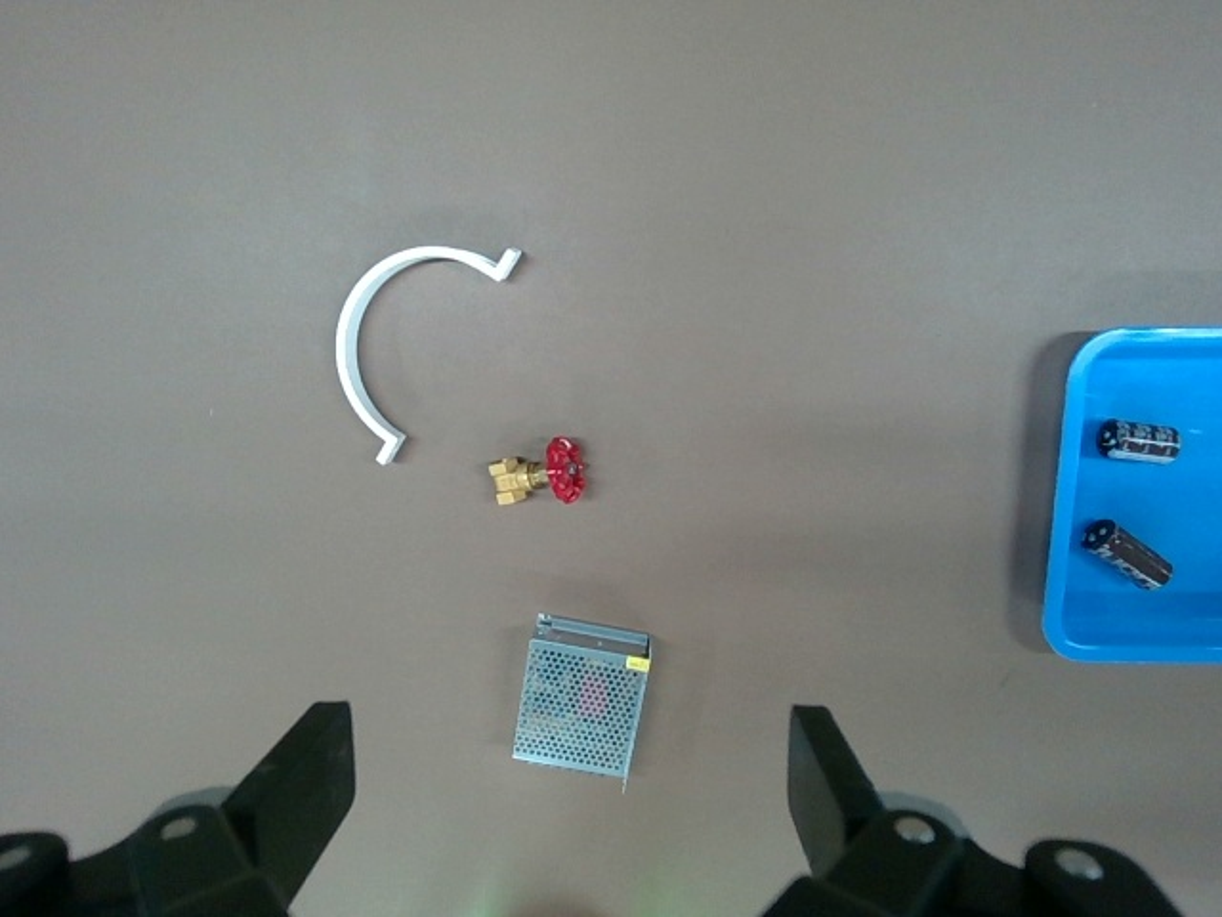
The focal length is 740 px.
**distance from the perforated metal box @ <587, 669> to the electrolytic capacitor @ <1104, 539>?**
My estimate is 42 cm.

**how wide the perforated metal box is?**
Probably around 10 cm.

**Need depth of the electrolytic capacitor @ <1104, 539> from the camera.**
Roughly 58 cm.

